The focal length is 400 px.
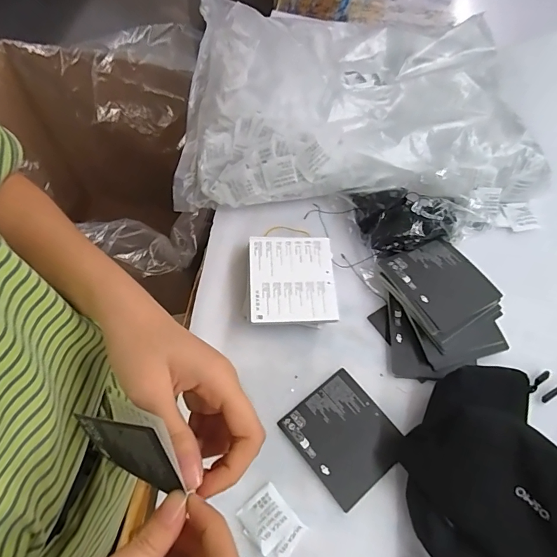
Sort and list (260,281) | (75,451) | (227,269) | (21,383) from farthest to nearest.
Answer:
(227,269) → (260,281) → (75,451) → (21,383)

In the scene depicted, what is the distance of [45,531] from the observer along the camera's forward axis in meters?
0.267

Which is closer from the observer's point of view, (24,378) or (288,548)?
(24,378)

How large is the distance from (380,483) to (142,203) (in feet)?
3.135

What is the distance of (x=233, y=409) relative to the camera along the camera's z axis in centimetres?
22.9

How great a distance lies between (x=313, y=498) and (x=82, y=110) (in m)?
0.956

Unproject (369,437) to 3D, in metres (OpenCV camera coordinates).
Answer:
(0.089, 0.154, 0.387)

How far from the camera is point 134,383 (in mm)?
232

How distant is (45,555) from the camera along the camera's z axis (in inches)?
11.22

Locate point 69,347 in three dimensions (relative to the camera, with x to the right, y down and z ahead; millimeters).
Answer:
(-149, 49, 288)

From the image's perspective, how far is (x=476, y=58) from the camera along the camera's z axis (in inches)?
24.54

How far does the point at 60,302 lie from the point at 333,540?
0.972 feet

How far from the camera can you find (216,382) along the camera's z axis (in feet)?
0.757

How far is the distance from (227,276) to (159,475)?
282mm

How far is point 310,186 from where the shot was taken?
1.604 feet

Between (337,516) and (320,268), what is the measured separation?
0.785 feet

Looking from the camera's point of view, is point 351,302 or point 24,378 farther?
point 351,302

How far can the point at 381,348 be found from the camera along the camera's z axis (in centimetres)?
43.5

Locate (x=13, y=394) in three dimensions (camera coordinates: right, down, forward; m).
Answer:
(-0.160, 0.070, 0.244)

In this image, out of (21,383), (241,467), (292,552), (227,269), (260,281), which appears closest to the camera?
(241,467)

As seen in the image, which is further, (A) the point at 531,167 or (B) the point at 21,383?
(A) the point at 531,167

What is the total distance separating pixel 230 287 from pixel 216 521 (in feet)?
0.975

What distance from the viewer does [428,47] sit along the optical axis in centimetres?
60.4
